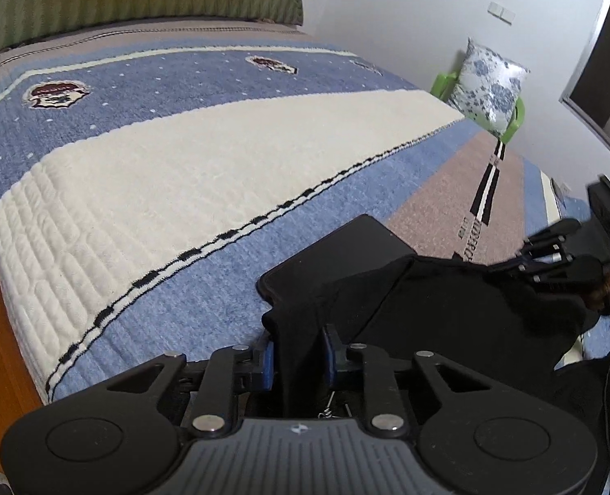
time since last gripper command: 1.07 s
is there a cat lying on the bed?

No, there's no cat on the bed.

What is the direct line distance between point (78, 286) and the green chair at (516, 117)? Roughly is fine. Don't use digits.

Two hundred centimetres.

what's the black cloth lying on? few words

a bed with a striped cover

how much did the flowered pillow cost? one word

Unknown

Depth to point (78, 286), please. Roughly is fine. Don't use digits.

Eighteen centimetres.

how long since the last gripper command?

It's been 1.07 s since the last gripper command.

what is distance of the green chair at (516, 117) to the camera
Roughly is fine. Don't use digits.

One hundred thirty-six centimetres.

